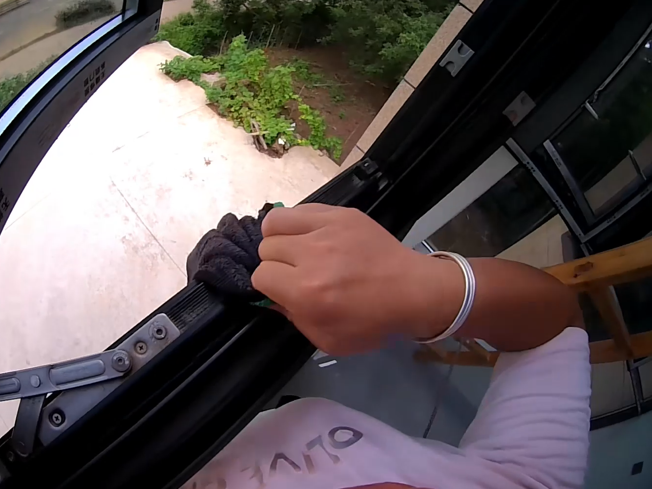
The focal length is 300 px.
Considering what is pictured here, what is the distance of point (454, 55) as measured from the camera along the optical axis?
0.752 ft

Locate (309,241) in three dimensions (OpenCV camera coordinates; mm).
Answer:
(-9, -2, 171)

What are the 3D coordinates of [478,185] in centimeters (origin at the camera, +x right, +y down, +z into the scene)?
(55.9, -20.7, 97.5)

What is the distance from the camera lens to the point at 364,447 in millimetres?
212

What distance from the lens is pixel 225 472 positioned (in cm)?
20.7

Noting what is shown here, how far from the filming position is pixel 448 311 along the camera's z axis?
0.174 metres

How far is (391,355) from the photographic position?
1.901m

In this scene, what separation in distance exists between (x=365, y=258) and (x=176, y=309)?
13.7 centimetres

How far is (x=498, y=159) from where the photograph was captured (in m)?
0.884

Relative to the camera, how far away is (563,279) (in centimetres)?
47.1

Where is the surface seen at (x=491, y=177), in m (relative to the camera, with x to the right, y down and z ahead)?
(0.595, -0.233, 0.934)

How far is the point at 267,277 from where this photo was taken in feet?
0.566

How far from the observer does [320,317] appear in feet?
0.513
